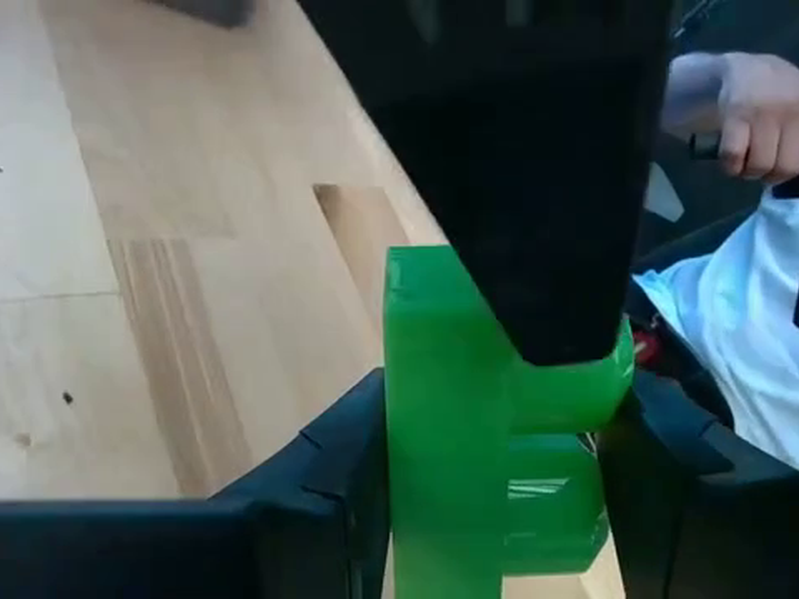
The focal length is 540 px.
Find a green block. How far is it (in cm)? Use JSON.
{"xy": [495, 476], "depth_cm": 7.6}
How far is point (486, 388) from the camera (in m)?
0.07
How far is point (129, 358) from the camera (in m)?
0.16
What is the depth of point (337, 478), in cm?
6.5
